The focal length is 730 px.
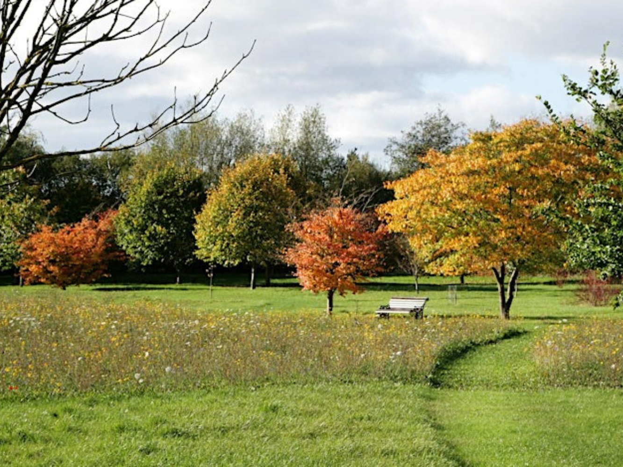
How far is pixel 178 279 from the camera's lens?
48522mm

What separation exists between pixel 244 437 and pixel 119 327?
34.5 ft

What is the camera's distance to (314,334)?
18.2 meters

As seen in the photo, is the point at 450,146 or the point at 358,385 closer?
the point at 358,385

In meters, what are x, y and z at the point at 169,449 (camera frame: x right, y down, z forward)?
(-1.67, 2.56, 8.78)

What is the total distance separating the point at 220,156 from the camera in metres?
58.6

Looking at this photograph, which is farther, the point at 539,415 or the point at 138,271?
the point at 138,271

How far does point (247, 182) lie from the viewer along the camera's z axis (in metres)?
44.7

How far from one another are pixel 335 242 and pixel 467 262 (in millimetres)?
4612

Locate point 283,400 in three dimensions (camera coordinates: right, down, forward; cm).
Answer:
(-42, 259, 1130)

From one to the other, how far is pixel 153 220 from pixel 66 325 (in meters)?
29.9

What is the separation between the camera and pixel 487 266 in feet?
82.5

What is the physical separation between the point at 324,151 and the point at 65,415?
163ft

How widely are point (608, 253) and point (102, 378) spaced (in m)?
8.60

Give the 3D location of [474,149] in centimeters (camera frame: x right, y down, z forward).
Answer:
(571, -295, 2513)

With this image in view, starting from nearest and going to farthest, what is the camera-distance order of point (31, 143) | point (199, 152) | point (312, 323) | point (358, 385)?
point (358, 385)
point (312, 323)
point (31, 143)
point (199, 152)

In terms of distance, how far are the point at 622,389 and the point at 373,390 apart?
15.6ft

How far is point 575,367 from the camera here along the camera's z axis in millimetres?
14684

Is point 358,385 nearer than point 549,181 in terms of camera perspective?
Yes

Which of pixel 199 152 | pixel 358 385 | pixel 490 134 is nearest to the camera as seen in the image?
pixel 358 385

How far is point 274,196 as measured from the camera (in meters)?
45.6

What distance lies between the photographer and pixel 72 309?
23383 mm

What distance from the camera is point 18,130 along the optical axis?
531 cm
